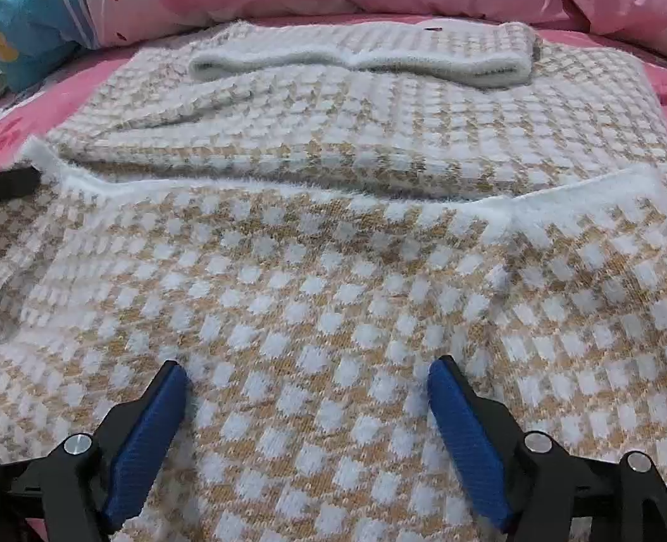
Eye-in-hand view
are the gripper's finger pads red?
No, they're blue.
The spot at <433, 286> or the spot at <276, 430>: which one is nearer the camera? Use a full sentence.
Between the spot at <433, 286> and the spot at <276, 430>, the one more in the foreground is the spot at <276, 430>.
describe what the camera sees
A gripper with two blue-padded black fingers is over a fuzzy tan and white checked garment spread on pink bedding, with pink and blue fabric behind it.
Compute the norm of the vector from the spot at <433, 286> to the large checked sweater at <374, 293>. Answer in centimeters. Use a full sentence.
From the spot at <433, 286> to the large checked sweater at <374, 293> it is 2.0cm.
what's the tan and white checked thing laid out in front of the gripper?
It's a fuzzy knit garment, apparently a sweater.
